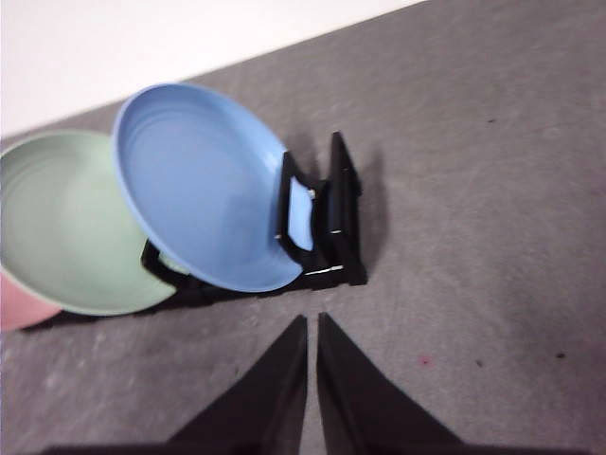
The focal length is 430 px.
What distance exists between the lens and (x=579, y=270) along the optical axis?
0.319 meters

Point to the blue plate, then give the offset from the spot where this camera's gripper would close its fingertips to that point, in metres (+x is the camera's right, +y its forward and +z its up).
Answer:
[204, 191], offset (-0.094, 0.250, 0.060)

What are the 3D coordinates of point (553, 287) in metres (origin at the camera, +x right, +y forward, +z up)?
(0.180, 0.318, -0.046)

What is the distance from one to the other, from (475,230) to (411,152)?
0.403 feet

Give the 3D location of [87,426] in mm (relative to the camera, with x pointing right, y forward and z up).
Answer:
(-201, 386, -180)

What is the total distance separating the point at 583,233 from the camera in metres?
0.335

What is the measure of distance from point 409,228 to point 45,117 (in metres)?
0.756

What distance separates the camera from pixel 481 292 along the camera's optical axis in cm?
33.6

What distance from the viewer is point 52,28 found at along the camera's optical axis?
68.5 centimetres

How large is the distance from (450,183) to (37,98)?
30.33 inches

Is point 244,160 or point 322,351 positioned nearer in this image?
point 322,351

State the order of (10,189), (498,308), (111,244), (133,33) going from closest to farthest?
(498,308)
(10,189)
(111,244)
(133,33)

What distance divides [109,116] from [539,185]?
0.689 metres

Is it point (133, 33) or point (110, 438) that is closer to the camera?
point (110, 438)

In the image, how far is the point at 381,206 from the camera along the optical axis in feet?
1.391

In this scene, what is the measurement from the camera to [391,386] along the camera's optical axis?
8.3 cm

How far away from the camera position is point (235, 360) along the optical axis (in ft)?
1.236

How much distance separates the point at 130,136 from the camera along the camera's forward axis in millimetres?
321
